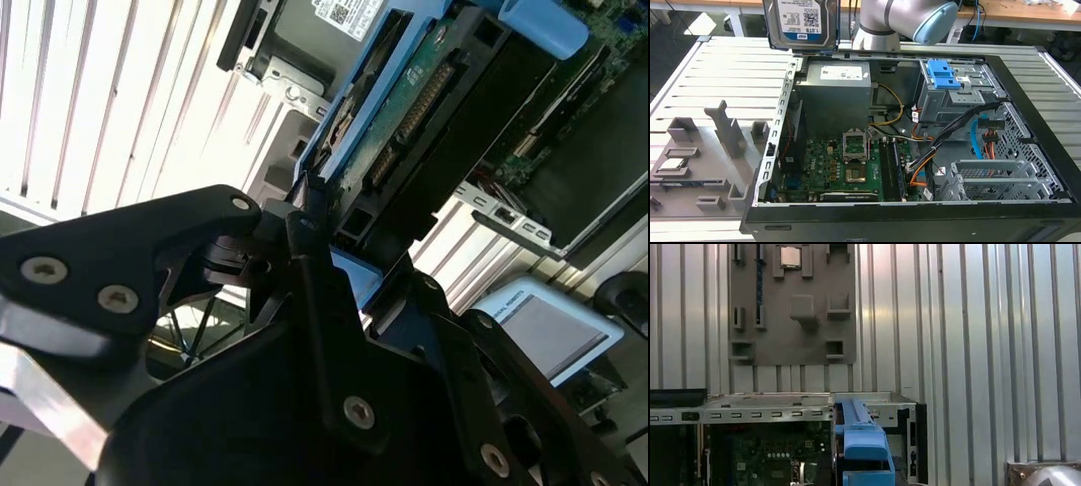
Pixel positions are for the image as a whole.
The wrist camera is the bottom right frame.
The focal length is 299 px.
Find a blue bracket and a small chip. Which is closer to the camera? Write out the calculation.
Blue bracket: at (866, 461), depth ≈ 12.4 cm
Small chip: at (790, 256), depth ≈ 48.7 cm
Comparison: 12.4 < 48.7
Closer: blue bracket
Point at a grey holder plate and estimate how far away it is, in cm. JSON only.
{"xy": [793, 300], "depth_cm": 35.6}
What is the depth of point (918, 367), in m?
0.50
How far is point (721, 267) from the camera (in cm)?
50.4
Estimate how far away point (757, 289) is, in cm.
47.9
